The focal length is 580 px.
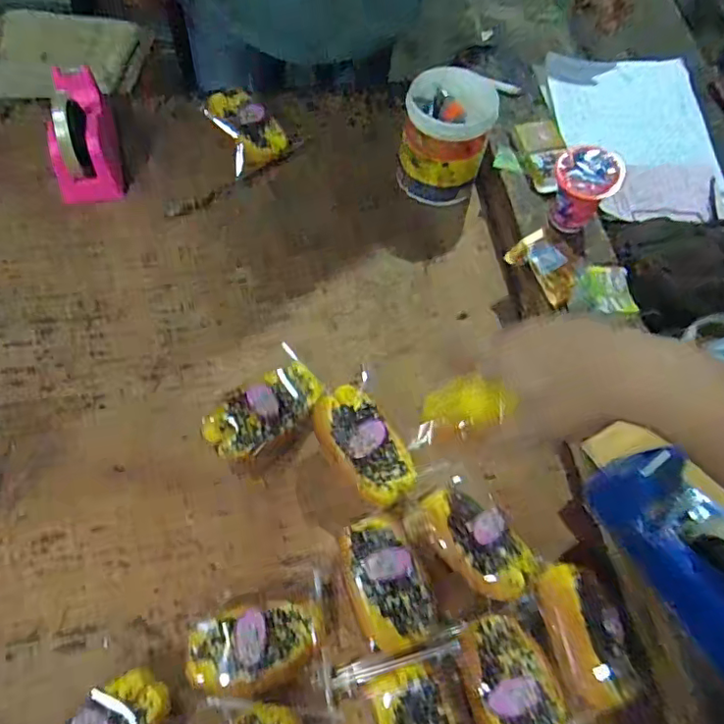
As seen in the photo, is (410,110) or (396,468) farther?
(410,110)

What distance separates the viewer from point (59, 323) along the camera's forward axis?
0.66m

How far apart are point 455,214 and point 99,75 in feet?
2.73

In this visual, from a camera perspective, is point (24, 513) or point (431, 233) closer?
point (24, 513)

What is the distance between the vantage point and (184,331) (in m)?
0.66

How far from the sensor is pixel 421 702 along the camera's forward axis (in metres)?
0.46

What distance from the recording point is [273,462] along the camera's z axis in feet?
1.93

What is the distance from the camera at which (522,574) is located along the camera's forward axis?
51.3 cm

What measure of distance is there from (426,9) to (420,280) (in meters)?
1.65

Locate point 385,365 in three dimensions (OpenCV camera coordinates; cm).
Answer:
(2.6, 0.4, 64.7)

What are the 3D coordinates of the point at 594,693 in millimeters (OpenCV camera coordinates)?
(185, 264, 462)

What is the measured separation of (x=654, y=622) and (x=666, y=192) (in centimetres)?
54.7

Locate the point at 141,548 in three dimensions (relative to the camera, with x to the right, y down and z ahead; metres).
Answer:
(-0.209, 0.177, 0.548)

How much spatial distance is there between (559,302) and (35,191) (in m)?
0.67

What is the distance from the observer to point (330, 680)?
1.624 feet

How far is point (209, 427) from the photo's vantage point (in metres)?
0.56

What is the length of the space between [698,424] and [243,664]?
1.271ft

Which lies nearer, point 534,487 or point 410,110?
point 534,487

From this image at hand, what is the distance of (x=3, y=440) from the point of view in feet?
1.91

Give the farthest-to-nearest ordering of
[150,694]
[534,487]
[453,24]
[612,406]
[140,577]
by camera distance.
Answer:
[453,24], [534,487], [140,577], [150,694], [612,406]

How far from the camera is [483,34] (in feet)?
6.41

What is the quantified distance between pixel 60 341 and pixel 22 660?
1.050 feet

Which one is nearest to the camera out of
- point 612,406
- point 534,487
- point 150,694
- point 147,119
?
point 612,406
